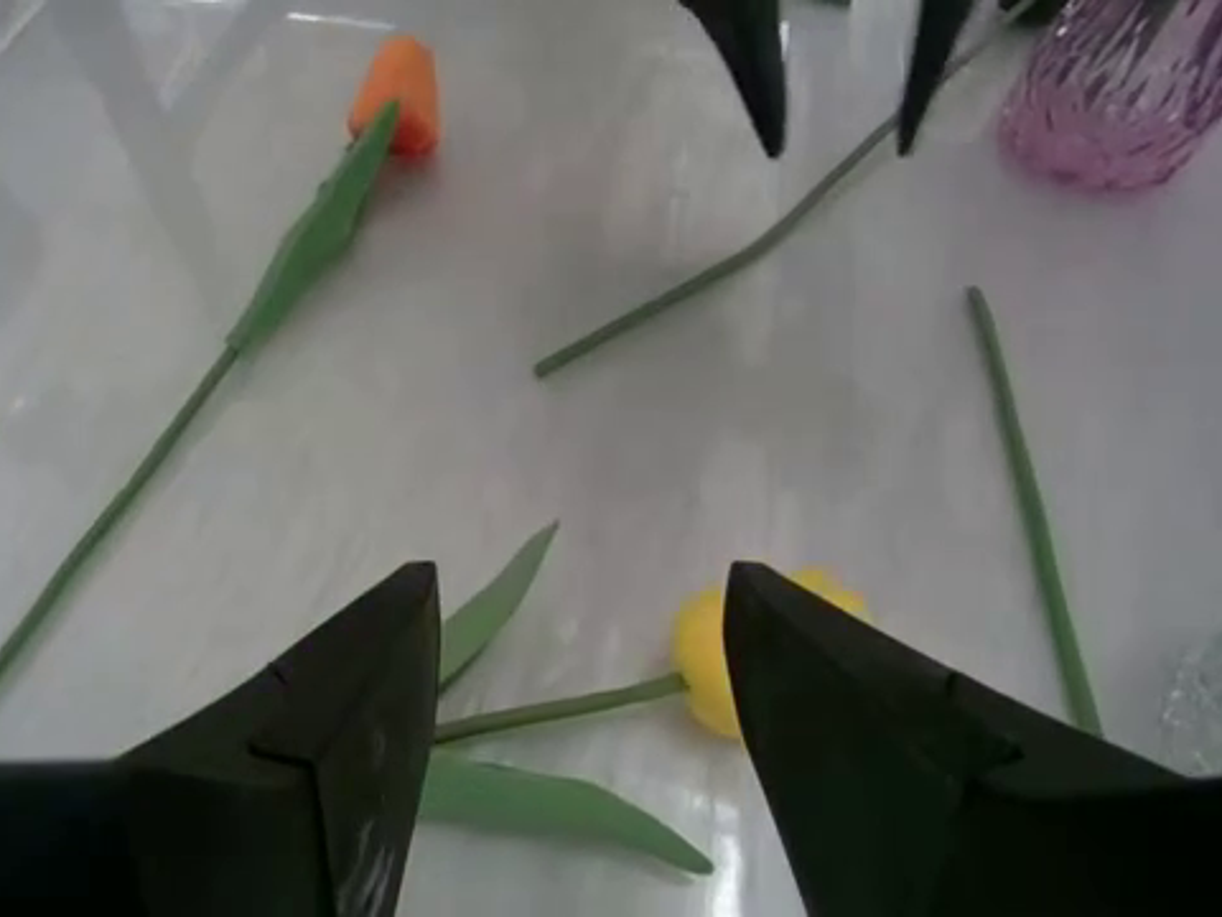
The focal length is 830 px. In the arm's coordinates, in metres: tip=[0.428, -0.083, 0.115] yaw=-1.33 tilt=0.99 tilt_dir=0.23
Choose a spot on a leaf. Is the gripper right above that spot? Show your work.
Leaf: pixel (492, 798)
Where the gripper would land: (549, 807)
Gap right in the image ~ -0.014 m
Gap up in the image ~ 0.002 m
Image right, in the arm's axes = (cos(yaw), sin(yaw)) = (cos(-1.33), sin(-1.33)) = (0.238, -0.971)
Image up, in the arm's axes = (-sin(yaw), cos(yaw)) = (0.971, 0.238)
Move = gap right * image right + gap up * image up = -0.014 * (0.238, -0.971) + 0.002 * (0.971, 0.238) = (-0.001, 0.014) m
Goal = tip + move = (0.428, -0.083) + (-0.001, 0.014) = (0.427, -0.069) m
Length of the move = sqrt((-0.001)**2 + 0.014**2) = 0.014 m
Lined up (within 0.02 m)? 0.014 < 0.02, so yes
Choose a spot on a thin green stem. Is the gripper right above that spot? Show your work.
Thin green stem: pixel (47, 602)
Where the gripper would land: (549, 807)
Gap right in the image ~ -0.141 m
Gap up in the image ~ 0.055 m
Image right, in the arm's axes = (cos(yaw), sin(yaw)) = (cos(-1.33), sin(-1.33)) = (0.238, -0.971)
Image up, in the arm's axes = (-sin(yaw), cos(yaw)) = (0.971, 0.238)
Move = gap right * image right + gap up * image up = -0.141 * (0.238, -0.971) + 0.055 * (0.971, 0.238) = (0.020, 0.150) m
Goal = tip + move = (0.428, -0.083) + (0.020, 0.150) = (0.448, 0.067) m
Length of the move = sqrt(0.020**2 + 0.150**2) = 0.151 m
Lined up (within 0.02 m)? 0.151 >= 0.02, so no
